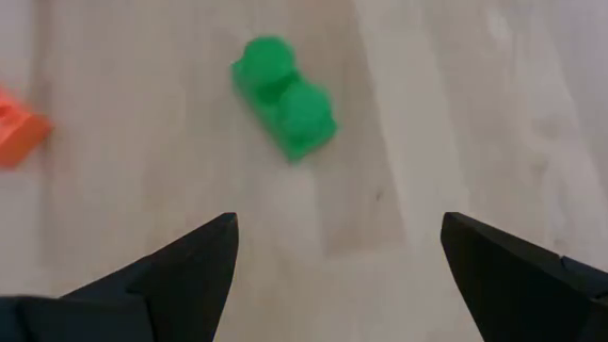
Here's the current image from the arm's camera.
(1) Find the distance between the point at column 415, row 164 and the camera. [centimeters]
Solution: 20.6
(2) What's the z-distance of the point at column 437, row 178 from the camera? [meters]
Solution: 0.205
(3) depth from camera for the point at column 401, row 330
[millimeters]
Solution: 183
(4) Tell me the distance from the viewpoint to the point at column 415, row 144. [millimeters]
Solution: 209
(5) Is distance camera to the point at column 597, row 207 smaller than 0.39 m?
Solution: Yes
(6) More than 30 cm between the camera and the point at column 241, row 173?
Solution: No
